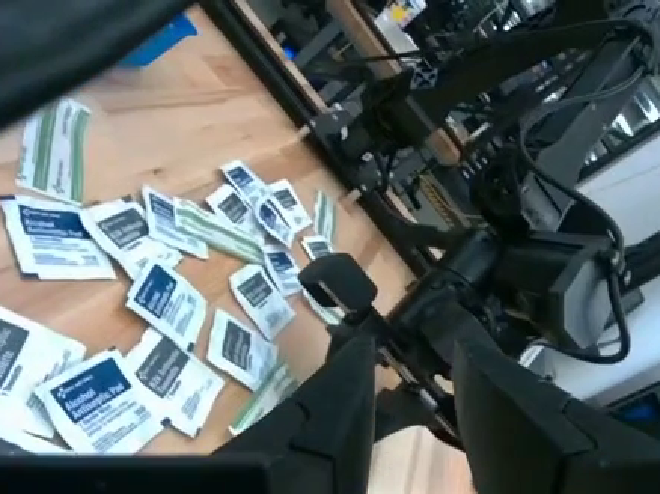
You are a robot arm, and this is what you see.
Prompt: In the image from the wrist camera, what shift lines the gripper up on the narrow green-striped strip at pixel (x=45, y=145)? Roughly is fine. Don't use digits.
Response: left by two hundred nine millimetres; up by thirty millimetres

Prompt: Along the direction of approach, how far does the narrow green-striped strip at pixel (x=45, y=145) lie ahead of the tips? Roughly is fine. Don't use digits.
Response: two hundred six millimetres

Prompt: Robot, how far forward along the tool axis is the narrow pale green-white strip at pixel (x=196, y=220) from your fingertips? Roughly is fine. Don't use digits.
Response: two hundred sixty-two millimetres

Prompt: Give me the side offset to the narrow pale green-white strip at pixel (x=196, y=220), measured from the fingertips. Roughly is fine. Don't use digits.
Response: left by one hundred forty-four millimetres

